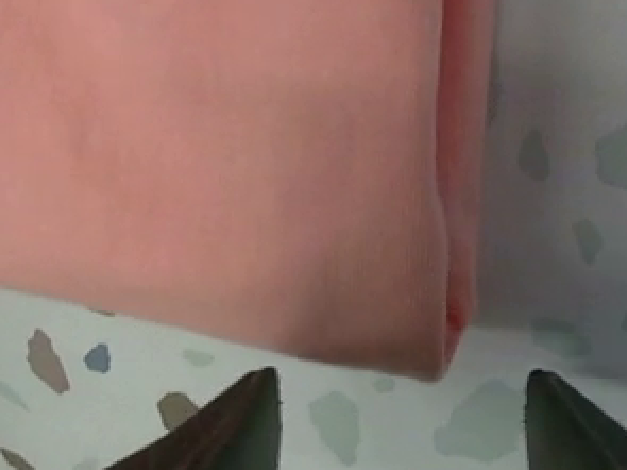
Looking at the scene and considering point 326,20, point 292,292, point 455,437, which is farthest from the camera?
point 455,437

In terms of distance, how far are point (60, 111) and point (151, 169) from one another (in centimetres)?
1.9

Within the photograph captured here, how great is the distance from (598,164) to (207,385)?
0.11 m

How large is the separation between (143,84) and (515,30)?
0.06 meters

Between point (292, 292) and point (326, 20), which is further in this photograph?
point (292, 292)

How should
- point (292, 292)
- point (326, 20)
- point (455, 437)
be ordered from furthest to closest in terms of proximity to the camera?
point (455, 437)
point (292, 292)
point (326, 20)

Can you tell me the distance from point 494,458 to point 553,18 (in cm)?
9.3

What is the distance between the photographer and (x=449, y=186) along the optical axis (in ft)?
0.41

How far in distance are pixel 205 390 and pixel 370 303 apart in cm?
8.0

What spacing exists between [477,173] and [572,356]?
0.133ft

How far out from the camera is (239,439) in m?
0.12

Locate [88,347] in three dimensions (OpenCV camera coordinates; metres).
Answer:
(-0.055, 0.028, 0.211)

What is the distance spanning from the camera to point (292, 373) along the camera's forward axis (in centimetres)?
18.4

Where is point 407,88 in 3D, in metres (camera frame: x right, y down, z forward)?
(0.013, -0.020, 0.114)

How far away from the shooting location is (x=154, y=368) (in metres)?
0.20

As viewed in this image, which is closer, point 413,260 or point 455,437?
point 413,260

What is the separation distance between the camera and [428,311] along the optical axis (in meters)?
0.13

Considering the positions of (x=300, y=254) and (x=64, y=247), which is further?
(x=64, y=247)

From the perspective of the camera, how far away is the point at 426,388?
0.17 meters

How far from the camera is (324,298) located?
136 mm

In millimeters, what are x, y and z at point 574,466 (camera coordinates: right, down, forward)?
(35, 31, 107)

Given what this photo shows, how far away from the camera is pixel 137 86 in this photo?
0.14m

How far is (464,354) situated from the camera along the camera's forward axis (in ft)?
0.53
